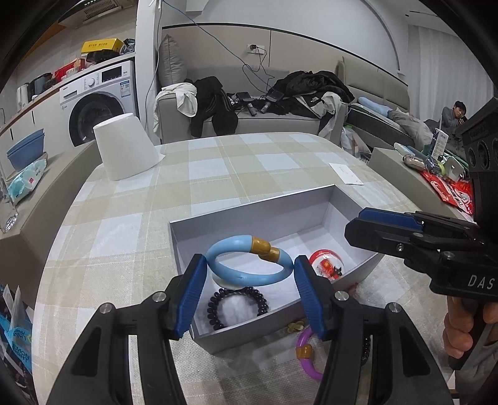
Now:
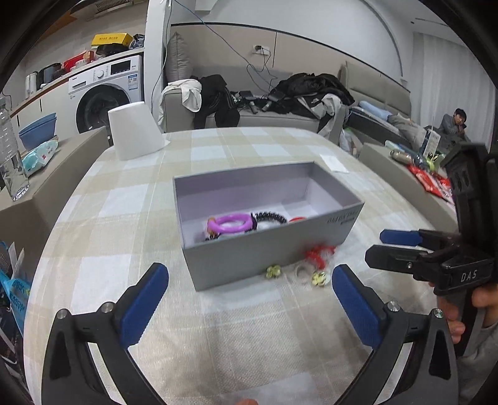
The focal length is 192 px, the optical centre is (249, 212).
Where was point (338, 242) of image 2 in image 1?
[362, 279]
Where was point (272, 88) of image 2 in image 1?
[269, 87]
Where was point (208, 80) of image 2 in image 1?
[203, 83]
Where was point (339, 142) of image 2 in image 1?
[340, 141]
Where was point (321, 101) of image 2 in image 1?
[320, 100]
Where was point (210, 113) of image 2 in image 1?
[207, 118]
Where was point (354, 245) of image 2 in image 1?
[377, 278]
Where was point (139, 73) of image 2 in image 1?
[131, 79]
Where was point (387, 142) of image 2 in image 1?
[396, 144]
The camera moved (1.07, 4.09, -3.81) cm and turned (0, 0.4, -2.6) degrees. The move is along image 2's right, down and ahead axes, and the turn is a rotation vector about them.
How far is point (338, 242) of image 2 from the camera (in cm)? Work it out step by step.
Match in image 1: (362, 279)
Lens distortion: too large to triangulate
Depth by eye ≈ 21.0 cm
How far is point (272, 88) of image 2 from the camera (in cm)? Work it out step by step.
Match in image 1: (269, 87)
Lens distortion: too large to triangulate
Depth by eye ≈ 148.8 cm
